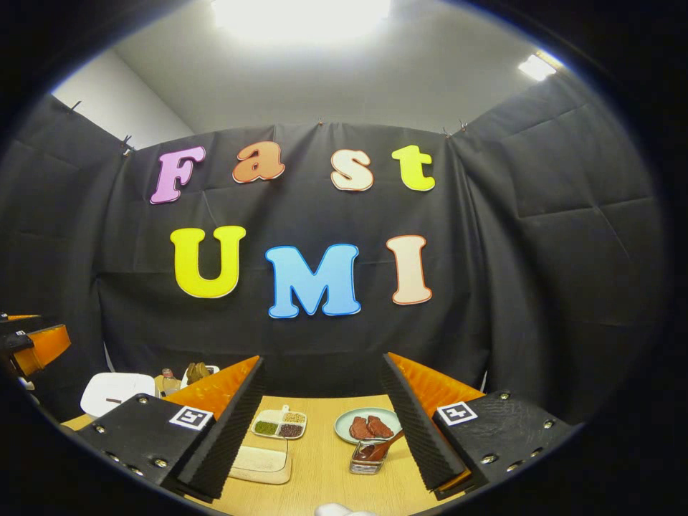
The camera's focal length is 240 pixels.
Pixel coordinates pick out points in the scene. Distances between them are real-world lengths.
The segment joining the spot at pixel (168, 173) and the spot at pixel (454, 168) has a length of one hundred forty-six centimetres.
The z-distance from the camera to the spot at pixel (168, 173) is eighty-one centimetres.
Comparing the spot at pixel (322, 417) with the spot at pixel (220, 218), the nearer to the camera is the spot at pixel (322, 417).
